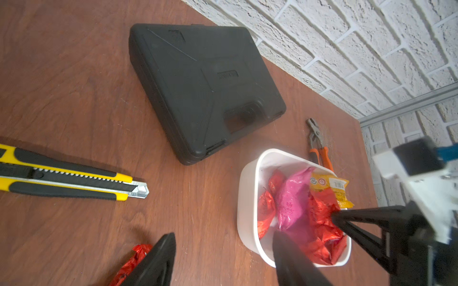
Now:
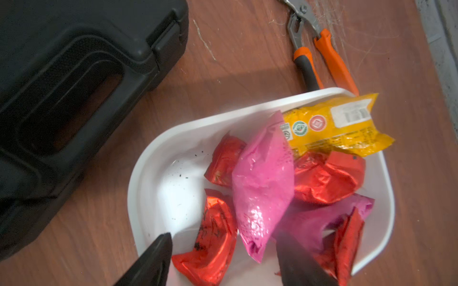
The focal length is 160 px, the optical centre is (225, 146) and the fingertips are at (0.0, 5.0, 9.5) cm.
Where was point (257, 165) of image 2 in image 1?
[297, 183]
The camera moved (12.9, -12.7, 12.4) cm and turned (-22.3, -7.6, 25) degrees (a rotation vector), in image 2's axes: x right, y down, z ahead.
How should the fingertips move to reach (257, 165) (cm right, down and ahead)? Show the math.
Match in image 1: (297, 183)
Lens distortion: small
Without the rotation = (297, 183) rotated by (22.3, 7.6, -25) degrees = (322, 80)
Disparity in y = 80 − 165 = -85 px
Pixels from centre = 80 − 146 = -66 px
Depth = (focal length × move down − pixels from centre × move ahead) / disparity = (160 × (-12.7) − (-66) × 12.4) / (-85) = (-2032 − (-818.4)) / (-85) = -1213.6 / (-85) = 14.3 cm
Right of the camera = (x − centre x) × depth / focal length = (257 − 225) × 14.3 / 160 = 2.9 cm
Down from the camera = (y − centre y) × depth / focal length = (165 − 146) × 14.3 / 160 = 1.7 cm
Offset = (right, down, depth) − fingertips = (2.9, 1.7, 14.3) − (0.0, 5.0, 9.5) = (2.9, -3.3, 4.8) cm
Is that point where the fingertips would close? no
